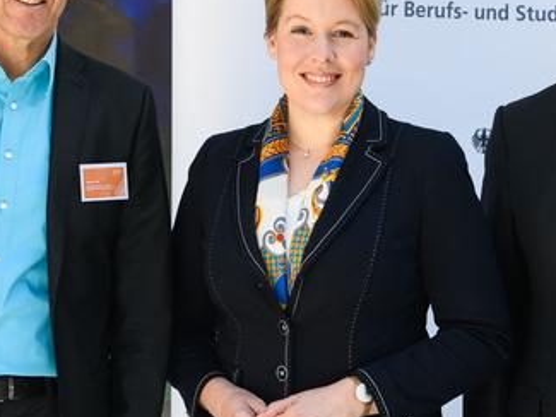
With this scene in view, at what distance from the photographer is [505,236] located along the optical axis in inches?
98.4

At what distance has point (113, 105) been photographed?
2.58m

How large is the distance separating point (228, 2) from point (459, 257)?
170 centimetres

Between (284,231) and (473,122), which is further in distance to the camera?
(473,122)

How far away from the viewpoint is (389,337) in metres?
2.32

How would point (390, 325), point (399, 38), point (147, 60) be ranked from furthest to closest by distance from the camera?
point (147, 60) → point (399, 38) → point (390, 325)

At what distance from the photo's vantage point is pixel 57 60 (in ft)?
8.47

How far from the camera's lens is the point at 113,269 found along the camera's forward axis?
8.43ft

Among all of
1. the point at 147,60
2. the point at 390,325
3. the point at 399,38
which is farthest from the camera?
the point at 147,60

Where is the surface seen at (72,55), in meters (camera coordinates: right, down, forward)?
(-0.39, -0.29, 2.61)

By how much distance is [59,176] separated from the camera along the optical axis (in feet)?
8.15

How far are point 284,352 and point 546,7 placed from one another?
210 cm

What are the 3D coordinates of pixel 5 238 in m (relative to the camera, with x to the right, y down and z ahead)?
(-0.48, 0.05, 2.46)

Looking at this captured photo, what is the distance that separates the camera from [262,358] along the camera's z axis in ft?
7.66

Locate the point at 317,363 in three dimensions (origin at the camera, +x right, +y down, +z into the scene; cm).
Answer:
(7, 26, 230)

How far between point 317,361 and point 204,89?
1.66 metres

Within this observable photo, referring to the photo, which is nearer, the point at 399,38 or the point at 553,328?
the point at 553,328

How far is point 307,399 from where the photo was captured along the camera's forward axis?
2.21 meters

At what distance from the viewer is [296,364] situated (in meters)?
2.31

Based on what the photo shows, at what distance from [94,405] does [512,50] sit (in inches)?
80.7

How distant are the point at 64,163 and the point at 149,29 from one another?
11.2 ft

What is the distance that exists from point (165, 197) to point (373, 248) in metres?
0.47
